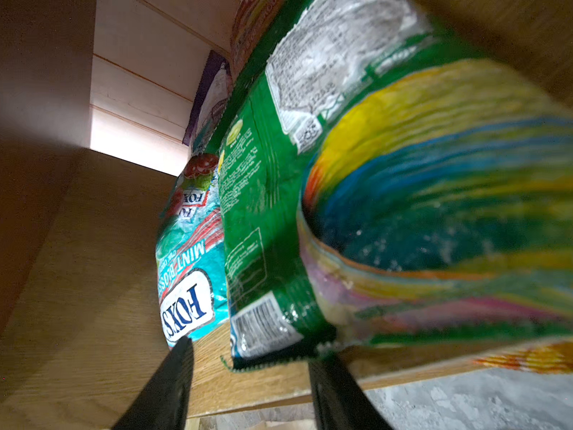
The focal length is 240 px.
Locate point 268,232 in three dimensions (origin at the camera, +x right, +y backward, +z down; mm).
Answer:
(-8, -92, 6)

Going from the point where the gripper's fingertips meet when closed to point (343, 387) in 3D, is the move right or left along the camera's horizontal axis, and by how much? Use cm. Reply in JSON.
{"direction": "right", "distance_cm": 3.1}

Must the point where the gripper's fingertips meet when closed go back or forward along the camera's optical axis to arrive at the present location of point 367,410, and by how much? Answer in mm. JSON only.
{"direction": "back", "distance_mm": 30}

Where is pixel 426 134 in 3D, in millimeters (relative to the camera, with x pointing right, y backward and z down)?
(32, -61, -18)

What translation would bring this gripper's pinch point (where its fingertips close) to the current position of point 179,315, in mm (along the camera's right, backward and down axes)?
(-61, -70, 19)

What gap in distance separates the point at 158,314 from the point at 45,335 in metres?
0.083

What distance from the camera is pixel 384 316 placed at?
66 mm

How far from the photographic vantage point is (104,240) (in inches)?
8.39

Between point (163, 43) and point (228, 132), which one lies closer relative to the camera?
point (228, 132)

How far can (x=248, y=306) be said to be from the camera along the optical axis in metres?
0.095

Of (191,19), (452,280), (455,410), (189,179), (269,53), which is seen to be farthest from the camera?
(191,19)

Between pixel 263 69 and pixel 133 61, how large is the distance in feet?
0.752

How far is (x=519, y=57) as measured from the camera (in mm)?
71

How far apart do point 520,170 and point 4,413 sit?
0.263m

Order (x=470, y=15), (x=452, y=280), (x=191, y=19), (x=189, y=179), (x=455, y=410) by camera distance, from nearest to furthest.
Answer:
(x=452, y=280) < (x=470, y=15) < (x=189, y=179) < (x=455, y=410) < (x=191, y=19)

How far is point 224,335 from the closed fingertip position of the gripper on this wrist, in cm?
8.5

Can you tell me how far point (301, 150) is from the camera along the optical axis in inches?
3.51

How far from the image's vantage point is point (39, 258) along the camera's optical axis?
17.3 centimetres

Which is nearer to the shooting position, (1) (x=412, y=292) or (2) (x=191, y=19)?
(1) (x=412, y=292)

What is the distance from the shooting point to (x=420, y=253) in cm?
5.9

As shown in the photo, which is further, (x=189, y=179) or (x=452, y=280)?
(x=189, y=179)

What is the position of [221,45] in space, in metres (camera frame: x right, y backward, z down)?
(-0.077, -0.267, -0.185)

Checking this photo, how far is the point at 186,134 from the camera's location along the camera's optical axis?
1.097 ft

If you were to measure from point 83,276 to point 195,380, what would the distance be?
0.129 m

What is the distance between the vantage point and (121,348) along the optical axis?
183 mm

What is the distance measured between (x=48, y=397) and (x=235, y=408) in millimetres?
132

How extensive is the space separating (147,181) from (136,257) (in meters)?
0.105
